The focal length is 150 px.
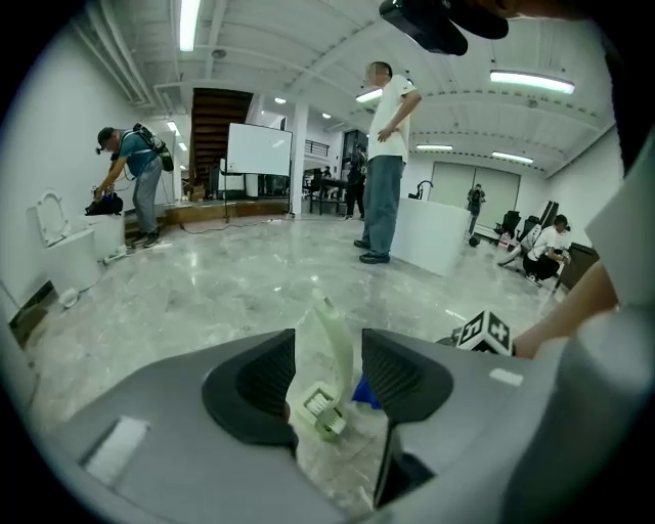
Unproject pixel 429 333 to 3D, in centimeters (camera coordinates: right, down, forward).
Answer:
(44.3, 34.2, 58.6)

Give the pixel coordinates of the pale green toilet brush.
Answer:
(340,354)

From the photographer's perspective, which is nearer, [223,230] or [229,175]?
[223,230]

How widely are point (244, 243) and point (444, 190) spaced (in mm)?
6931

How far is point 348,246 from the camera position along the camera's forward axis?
63.52 inches

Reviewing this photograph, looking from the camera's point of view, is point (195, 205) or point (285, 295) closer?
point (285, 295)

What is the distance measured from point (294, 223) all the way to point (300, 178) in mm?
1393

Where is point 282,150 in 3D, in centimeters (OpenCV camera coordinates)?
(-90.2, -200.8, 249.6)

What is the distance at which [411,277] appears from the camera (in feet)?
3.506

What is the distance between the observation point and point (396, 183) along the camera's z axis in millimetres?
1028

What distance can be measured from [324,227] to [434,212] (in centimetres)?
159.1

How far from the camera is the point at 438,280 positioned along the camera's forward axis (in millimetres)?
1054

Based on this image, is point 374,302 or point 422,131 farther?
point 422,131

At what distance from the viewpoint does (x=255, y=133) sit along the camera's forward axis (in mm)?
2067

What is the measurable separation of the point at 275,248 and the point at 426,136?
18.479 ft

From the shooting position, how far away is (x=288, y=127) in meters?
6.366

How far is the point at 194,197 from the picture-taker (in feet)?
9.675

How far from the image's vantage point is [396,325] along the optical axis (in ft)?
2.067
